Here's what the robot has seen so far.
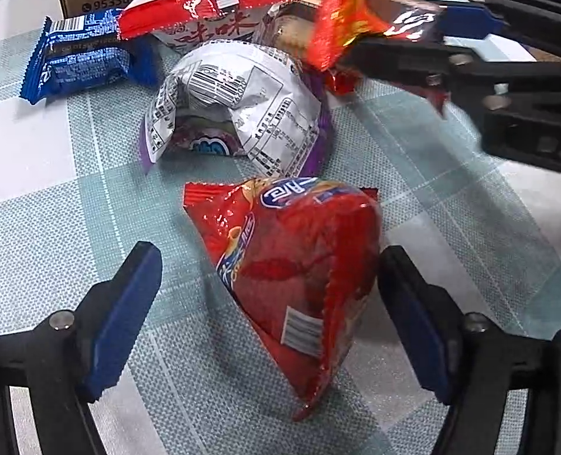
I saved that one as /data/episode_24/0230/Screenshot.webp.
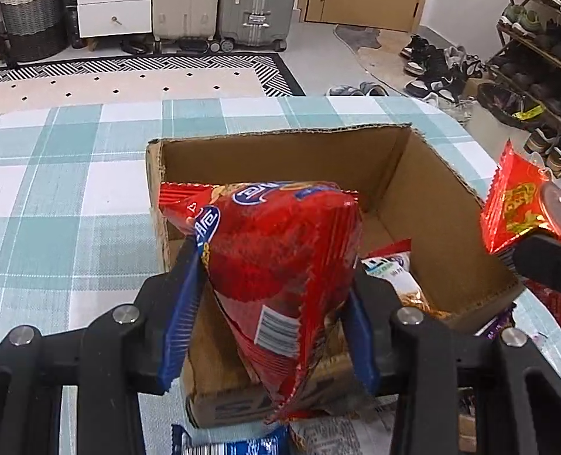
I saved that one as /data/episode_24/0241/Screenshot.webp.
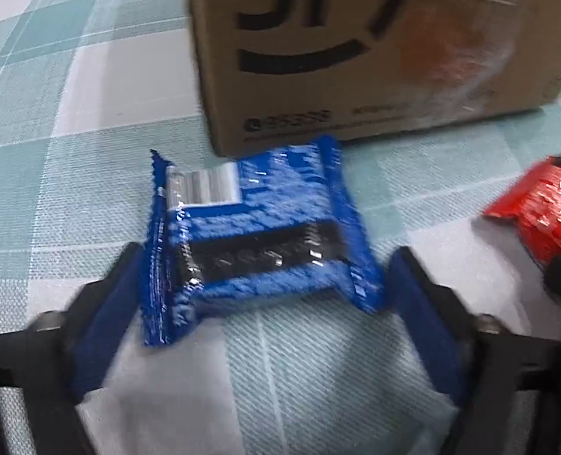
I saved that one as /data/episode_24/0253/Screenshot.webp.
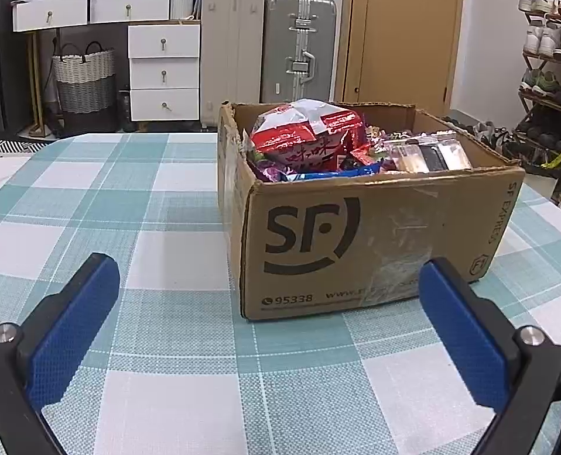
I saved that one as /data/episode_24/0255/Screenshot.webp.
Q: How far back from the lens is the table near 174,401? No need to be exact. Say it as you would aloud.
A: two hundred thirty-four millimetres
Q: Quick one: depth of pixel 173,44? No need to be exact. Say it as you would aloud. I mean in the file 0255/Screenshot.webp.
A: one thousand eight hundred twenty-nine millimetres
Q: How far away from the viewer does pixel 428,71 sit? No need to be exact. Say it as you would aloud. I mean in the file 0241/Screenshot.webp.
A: two thousand one hundred ninety-five millimetres
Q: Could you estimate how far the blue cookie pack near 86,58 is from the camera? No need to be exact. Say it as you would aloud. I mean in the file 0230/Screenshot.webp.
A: two hundred one millimetres
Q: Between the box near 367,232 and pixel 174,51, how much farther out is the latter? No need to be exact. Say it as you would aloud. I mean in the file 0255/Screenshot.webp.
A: one thousand five hundred eighty-seven millimetres
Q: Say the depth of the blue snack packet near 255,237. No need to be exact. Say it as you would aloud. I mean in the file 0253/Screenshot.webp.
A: one hundred thirty-four millimetres
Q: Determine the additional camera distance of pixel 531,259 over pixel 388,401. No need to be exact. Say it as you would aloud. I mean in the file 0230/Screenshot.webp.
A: fifty-seven millimetres
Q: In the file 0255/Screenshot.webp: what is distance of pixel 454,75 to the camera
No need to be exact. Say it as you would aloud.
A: three thousand two hundred twenty-five millimetres
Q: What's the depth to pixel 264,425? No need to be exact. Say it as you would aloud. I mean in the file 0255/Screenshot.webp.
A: two hundred twenty-seven millimetres
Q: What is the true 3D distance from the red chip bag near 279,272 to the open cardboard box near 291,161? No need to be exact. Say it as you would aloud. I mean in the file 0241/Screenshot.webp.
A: two hundred forty-one millimetres
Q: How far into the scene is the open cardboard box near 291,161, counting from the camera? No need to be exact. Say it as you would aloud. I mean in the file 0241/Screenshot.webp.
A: three hundred twenty-one millimetres
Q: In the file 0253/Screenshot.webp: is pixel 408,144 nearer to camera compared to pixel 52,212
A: no
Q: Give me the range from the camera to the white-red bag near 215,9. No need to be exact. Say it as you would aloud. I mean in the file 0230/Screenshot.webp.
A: one hundred eighty-six millimetres
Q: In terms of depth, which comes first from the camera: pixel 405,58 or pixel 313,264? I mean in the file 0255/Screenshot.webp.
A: pixel 313,264
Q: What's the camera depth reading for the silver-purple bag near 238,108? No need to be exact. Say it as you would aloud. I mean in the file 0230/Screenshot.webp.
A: one hundred eighty-five millimetres
